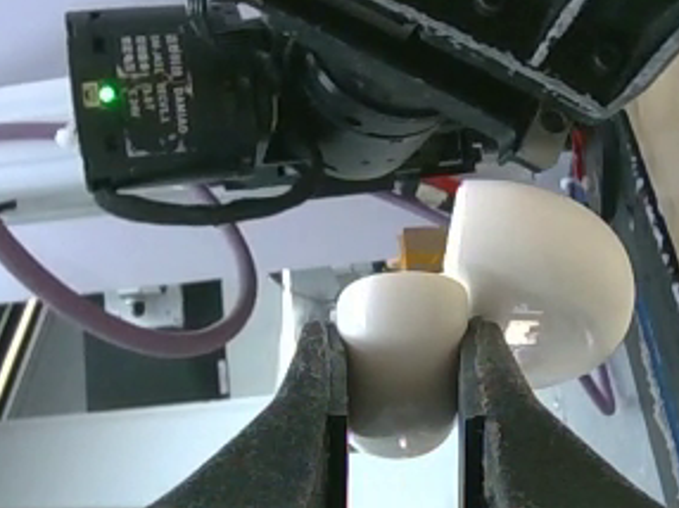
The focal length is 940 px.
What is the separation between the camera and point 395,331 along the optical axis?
13.3cm

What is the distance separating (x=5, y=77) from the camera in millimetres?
914

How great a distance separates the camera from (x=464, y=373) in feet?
0.401

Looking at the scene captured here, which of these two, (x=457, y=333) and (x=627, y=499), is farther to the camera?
(x=457, y=333)

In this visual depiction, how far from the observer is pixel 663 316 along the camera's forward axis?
418 mm

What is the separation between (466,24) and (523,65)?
0.052 ft

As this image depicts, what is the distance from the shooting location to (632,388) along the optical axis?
0.505m

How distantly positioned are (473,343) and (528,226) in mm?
23

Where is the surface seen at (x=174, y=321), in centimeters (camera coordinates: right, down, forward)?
(-25.3, 10.4, 147.5)

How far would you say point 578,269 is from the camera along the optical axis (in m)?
0.142

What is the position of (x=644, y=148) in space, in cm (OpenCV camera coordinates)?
(14.4, -5.0, 42.8)

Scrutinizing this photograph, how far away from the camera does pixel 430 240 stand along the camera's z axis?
998 mm

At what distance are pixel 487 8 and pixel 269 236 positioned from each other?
95.8 centimetres

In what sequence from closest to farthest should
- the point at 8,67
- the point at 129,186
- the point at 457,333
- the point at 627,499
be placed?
the point at 627,499, the point at 457,333, the point at 129,186, the point at 8,67

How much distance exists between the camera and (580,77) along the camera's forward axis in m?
0.207

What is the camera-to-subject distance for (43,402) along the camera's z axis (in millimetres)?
3708

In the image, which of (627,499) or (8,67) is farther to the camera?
(8,67)

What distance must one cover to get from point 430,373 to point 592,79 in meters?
0.104

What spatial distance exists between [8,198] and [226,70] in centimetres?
18.2

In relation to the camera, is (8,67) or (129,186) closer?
(129,186)

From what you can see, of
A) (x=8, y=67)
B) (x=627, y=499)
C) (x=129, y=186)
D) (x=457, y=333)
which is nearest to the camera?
(x=627, y=499)

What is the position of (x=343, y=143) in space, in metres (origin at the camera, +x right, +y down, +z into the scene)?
(0.002, -0.035, 0.296)
